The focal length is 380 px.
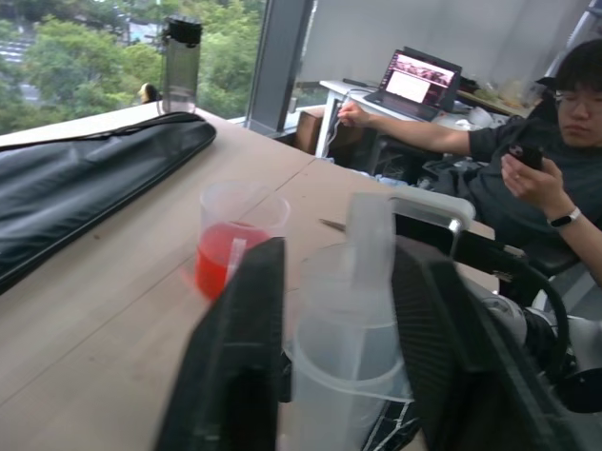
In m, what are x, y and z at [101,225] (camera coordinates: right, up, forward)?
(-0.225, 0.000, 0.422)

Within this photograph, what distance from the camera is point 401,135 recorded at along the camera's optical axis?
4.479ft

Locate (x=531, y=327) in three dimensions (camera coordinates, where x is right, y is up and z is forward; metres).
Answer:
(0.174, -0.078, 0.279)

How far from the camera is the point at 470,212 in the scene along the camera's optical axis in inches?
8.36

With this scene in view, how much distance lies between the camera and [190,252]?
428mm

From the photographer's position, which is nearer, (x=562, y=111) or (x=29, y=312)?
(x=29, y=312)

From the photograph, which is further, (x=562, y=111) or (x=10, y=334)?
(x=562, y=111)

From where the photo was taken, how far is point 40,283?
33.6cm

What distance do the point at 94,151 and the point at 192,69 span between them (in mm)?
291

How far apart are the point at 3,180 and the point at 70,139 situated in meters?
0.140

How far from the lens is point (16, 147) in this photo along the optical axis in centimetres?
45.8

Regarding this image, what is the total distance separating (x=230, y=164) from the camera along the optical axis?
63.4 cm

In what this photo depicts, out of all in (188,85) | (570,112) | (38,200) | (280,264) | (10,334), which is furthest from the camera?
(570,112)

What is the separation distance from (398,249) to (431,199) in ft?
0.422

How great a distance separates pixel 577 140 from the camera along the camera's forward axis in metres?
0.975

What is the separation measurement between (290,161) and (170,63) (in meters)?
0.275

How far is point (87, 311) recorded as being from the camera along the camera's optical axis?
327mm

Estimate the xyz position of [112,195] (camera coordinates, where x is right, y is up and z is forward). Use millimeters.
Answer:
(-219, 35, 437)

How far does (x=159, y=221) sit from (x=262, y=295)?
41.7cm

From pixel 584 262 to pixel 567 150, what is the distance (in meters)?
0.353

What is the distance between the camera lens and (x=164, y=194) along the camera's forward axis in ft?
1.655

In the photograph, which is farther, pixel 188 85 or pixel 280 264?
pixel 188 85

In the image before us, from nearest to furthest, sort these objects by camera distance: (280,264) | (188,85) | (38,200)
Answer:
(280,264), (38,200), (188,85)
